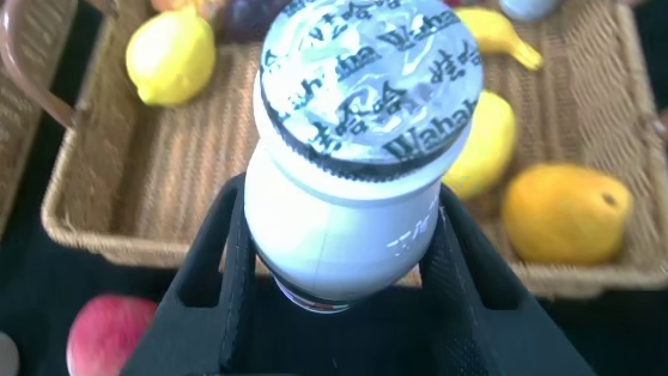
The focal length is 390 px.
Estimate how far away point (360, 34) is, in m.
0.06
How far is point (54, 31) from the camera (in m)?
0.38
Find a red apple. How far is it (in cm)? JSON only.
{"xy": [114, 319], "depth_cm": 24.1}
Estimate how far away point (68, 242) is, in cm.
25.7
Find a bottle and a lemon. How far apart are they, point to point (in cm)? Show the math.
Bottle: pixel (370, 80), depth: about 5.6 cm
Lemon: pixel (170, 48), depth: about 30.5 cm
Gap in the image plane: about 15.6 cm
Depth gap = 30.5 - 5.6 = 24.9 cm
Distance = sqrt(gap in the image plane^2 + depth gap^2) = sqrt(15.6^2 + 24.9^2) = 29.4 cm
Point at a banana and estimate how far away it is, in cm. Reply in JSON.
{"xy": [492, 30], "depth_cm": 31.6}
